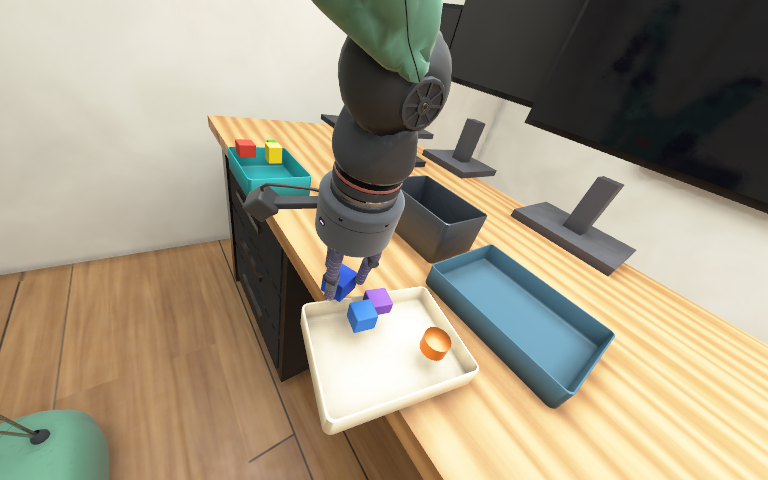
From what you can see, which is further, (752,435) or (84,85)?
(84,85)

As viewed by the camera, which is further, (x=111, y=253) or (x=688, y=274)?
(x=688, y=274)

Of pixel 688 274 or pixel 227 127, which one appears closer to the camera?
pixel 227 127

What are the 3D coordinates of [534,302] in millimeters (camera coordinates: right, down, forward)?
(298, 124, 538)

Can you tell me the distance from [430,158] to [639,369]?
3.070 feet

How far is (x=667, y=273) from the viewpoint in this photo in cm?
169.0

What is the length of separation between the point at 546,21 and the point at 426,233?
0.810 meters

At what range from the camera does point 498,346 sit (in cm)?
40.5

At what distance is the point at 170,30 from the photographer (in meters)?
0.961

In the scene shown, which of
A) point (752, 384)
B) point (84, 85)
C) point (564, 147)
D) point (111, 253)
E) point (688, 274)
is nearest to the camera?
point (752, 384)

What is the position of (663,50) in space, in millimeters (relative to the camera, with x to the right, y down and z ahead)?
(628, -426, 611)

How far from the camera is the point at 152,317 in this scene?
108.6cm

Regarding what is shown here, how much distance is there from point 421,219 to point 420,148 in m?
0.836

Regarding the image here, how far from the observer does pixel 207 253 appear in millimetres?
1426

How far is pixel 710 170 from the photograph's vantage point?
0.591 meters

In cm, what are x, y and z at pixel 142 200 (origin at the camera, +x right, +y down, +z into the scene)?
(-107.2, -17.5, 120.7)

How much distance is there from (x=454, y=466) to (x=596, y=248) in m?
0.745

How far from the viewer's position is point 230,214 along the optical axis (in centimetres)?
110.9

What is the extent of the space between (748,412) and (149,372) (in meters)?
1.490

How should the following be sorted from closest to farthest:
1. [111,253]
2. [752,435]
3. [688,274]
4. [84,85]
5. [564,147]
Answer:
1. [752,435]
2. [84,85]
3. [111,253]
4. [688,274]
5. [564,147]

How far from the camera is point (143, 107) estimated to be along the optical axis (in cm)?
103.5

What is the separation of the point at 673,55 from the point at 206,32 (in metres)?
1.416

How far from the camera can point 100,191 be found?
1.105 m
